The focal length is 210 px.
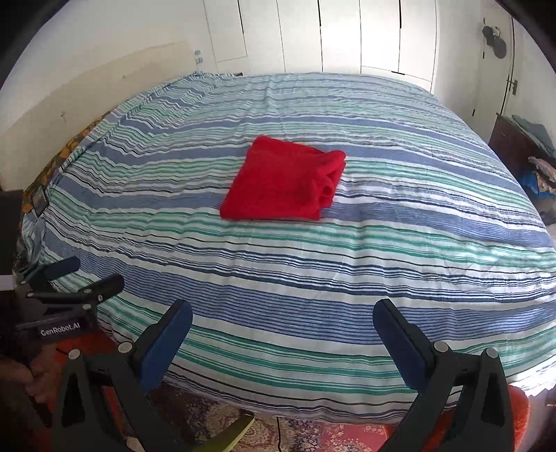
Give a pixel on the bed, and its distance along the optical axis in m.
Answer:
(382, 264), 0.290 m

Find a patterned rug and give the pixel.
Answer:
(312, 434)

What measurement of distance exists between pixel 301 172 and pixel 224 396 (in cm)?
38.5

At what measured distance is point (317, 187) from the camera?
0.359m

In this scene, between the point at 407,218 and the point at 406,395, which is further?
the point at 407,218

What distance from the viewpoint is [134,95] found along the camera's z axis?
2.582 ft

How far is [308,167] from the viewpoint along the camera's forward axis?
0.403m

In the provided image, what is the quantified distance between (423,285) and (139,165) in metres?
0.826

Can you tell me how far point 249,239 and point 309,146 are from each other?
0.293 meters

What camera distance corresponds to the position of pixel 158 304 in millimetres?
277

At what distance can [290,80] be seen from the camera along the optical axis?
1.068 meters

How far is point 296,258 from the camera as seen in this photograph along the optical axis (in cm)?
30.9

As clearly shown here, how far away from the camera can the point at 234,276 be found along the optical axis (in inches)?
11.73

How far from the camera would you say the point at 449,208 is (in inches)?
13.50

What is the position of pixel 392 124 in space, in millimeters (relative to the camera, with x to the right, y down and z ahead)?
(372, -385, 580)

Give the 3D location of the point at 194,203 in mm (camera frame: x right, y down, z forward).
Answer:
(-186, -72, 420)

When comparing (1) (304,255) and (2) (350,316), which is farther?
(1) (304,255)

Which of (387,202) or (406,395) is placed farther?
(387,202)

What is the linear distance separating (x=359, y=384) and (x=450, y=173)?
527 mm
